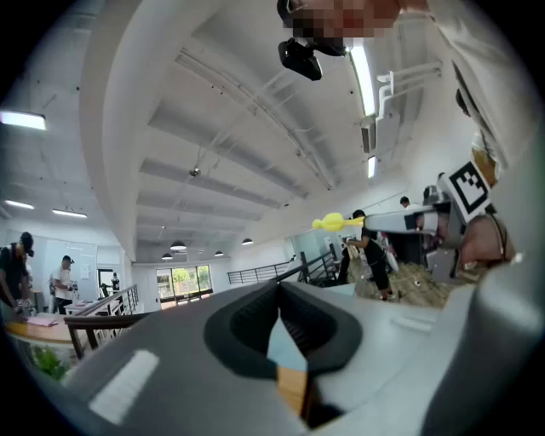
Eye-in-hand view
> Seen from the camera, which is farther off, the yellow brush located at column 338, row 222 or point column 242, row 265?
point column 242, row 265
> How far is point column 237, row 282 from me, looking through this camera? Report lengths in metres.
6.88
> Would you say point column 240, row 184 sits under 2 m away from the camera?
nope
> What is the depth value of point column 369, row 114? Report lengths in metres.
1.58
> Please give distance of the yellow brush located at column 338, row 222 from point column 262, row 130. Report lengths in metres.
2.82
> In the actual world, point column 237, row 282 is how far from point column 242, row 265? Report lengths in metres.
1.05
> What depth would a depth sensor at the camera report for point column 262, row 130? Report lengths in metres.
2.36
